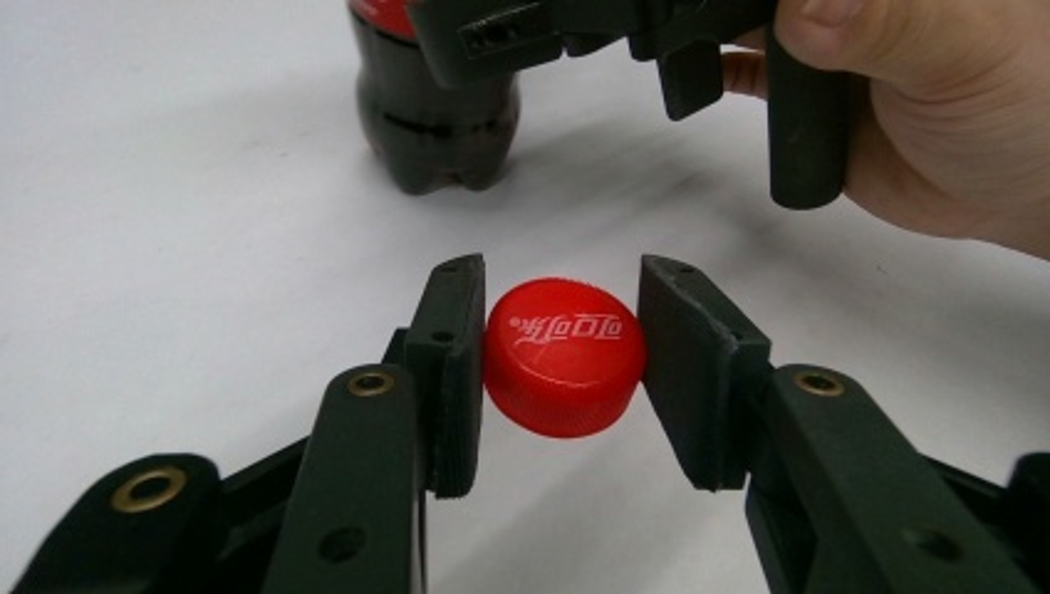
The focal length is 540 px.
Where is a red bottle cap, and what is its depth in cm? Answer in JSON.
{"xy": [565, 357], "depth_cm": 9.5}
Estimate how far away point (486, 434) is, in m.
0.162
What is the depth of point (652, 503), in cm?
15.7
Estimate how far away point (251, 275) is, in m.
0.182
